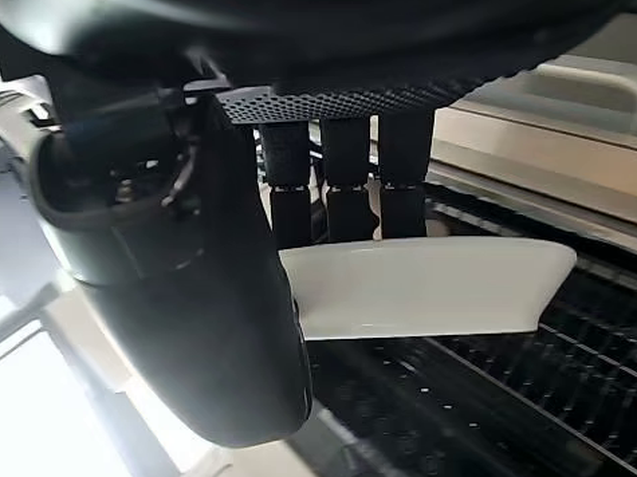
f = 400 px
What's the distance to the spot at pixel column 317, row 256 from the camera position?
From the viewpoint of this photo, the spot at pixel column 317, row 256 is 11.3 cm away.
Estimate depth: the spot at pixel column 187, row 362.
The distance between the lens and the spot at pixel column 187, row 362 is 6.8 cm.
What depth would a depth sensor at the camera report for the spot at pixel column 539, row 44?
Seen from the camera, the spot at pixel column 539, row 44 lies at a depth of 5.3 cm.
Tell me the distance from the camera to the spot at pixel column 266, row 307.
Along the camera's viewing axis, the spot at pixel column 266, row 307 is 6.9 cm out.
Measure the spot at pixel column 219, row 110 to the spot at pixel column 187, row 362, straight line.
The distance from the spot at pixel column 219, row 110 to the spot at pixel column 187, row 362 is 4.2 cm.
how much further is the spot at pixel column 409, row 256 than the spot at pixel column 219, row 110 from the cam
The spot at pixel column 409, row 256 is farther from the camera than the spot at pixel column 219, row 110 by 5.2 cm.
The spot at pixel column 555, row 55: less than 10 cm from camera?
yes
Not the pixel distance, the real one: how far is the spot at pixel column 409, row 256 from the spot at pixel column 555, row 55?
The segment joining the spot at pixel column 409, row 256 and the spot at pixel column 555, row 55 has a length of 6.5 cm.
